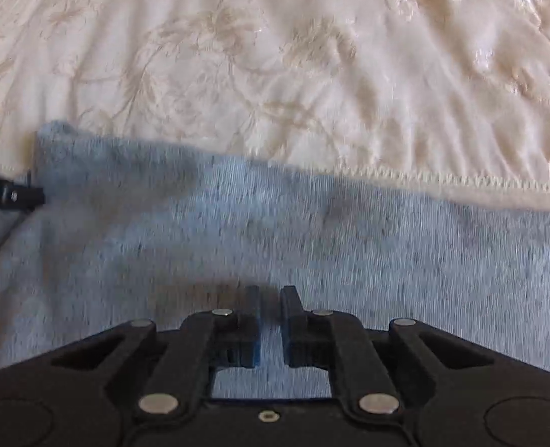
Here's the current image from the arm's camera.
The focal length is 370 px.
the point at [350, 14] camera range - 24.2 centimetres
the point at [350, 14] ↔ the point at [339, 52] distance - 4.2 centimetres
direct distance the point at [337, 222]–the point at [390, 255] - 3.0 centimetres
